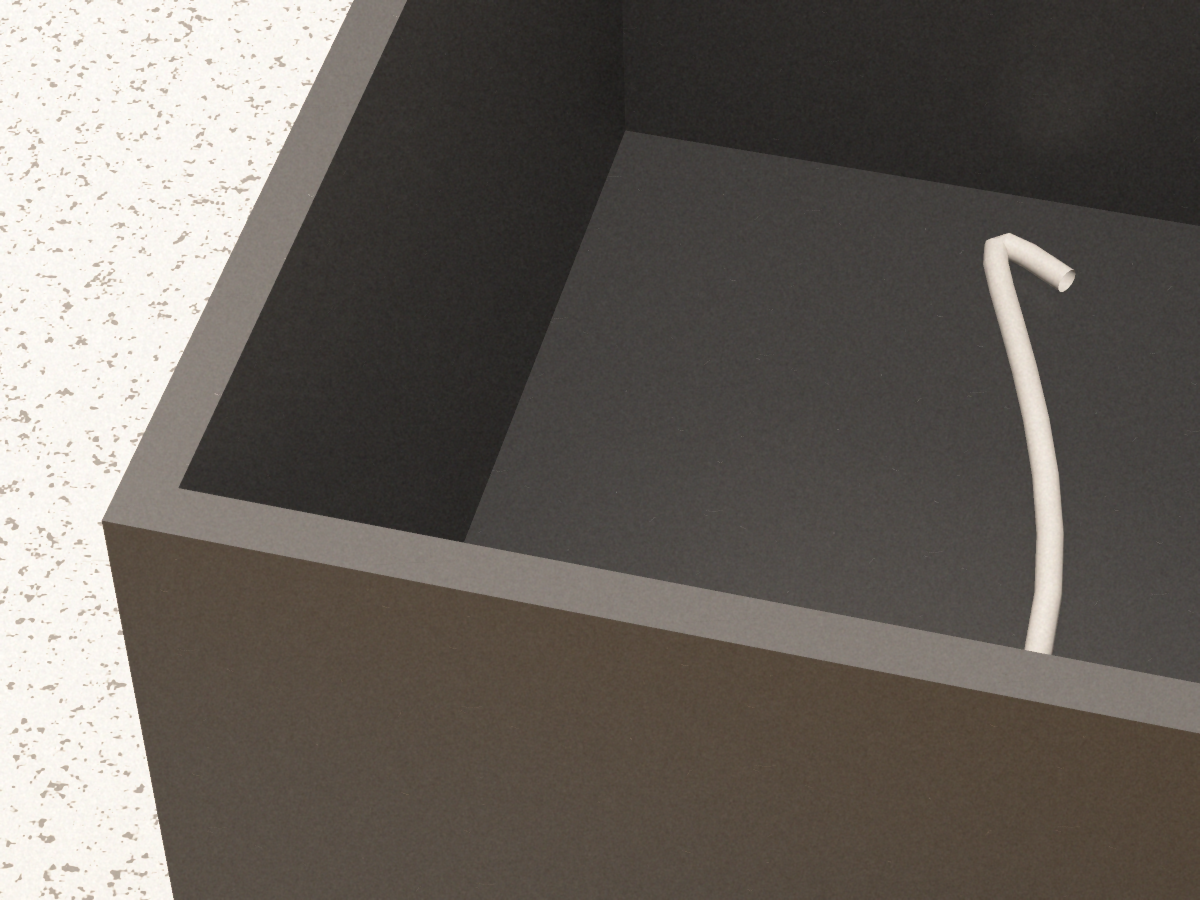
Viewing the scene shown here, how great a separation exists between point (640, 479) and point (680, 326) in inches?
1.98

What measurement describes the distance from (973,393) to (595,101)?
116 mm

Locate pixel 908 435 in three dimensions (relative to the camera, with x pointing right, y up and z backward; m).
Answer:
(0.072, 0.003, -0.833)

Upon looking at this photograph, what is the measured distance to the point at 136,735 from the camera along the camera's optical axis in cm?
78.2

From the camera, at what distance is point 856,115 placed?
2.893 ft

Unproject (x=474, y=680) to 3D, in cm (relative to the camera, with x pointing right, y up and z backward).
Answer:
(-2.1, -3.9, -60.2)

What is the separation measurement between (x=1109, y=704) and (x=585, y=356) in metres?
0.305

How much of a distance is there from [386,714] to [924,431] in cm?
25.0

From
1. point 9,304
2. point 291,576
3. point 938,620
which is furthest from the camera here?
point 9,304

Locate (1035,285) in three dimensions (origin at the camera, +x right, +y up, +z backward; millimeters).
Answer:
(105, 40, -865)

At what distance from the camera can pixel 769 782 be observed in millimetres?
601

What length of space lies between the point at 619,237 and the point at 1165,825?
0.332 meters

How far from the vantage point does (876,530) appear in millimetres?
814

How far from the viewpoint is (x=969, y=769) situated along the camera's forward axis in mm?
584

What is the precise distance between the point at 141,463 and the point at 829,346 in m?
0.282

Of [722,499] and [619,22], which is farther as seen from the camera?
[619,22]

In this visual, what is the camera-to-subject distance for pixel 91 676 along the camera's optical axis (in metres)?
0.794

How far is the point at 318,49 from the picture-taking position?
935mm

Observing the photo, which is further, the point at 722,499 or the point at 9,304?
the point at 9,304

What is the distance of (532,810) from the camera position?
24.60 inches

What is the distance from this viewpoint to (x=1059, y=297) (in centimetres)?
86.3

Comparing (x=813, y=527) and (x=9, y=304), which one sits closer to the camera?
(x=813, y=527)

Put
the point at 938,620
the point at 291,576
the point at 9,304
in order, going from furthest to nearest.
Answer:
the point at 9,304, the point at 938,620, the point at 291,576
